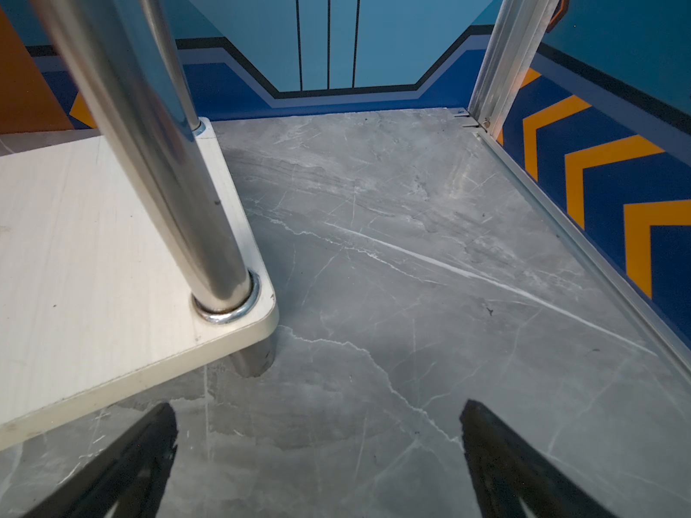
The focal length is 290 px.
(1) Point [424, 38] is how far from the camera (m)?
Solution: 0.381
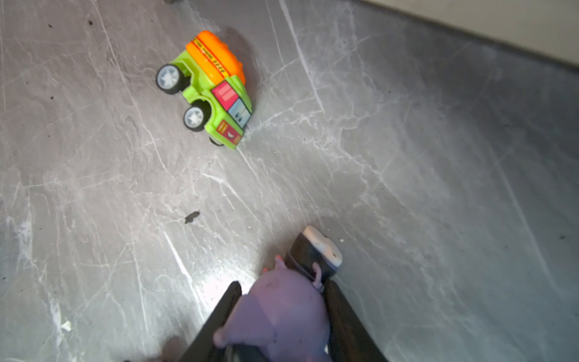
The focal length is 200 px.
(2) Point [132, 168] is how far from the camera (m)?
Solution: 0.130
